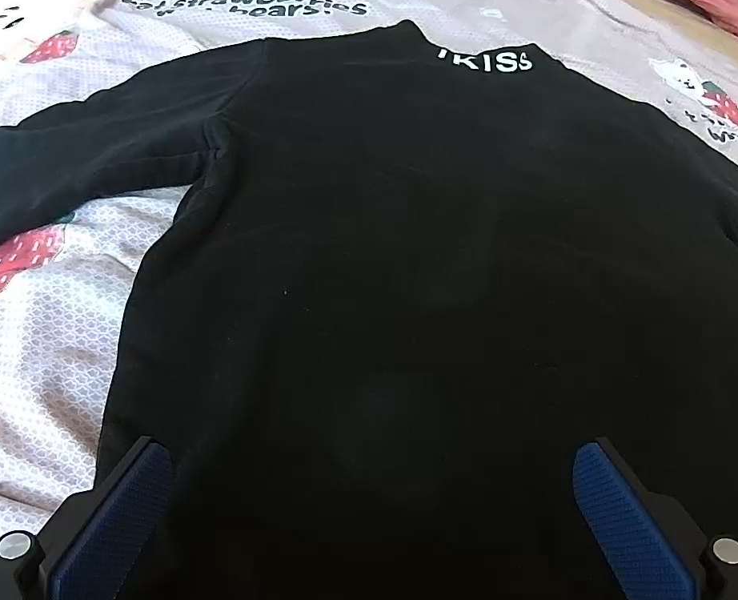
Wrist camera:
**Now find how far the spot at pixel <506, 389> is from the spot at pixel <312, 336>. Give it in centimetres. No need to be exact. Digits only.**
8

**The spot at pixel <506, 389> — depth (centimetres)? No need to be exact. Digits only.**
20

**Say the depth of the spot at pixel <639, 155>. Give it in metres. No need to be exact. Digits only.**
0.34

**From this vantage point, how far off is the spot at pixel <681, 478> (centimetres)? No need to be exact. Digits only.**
19

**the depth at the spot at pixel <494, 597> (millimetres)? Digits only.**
149

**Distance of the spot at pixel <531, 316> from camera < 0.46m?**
yes

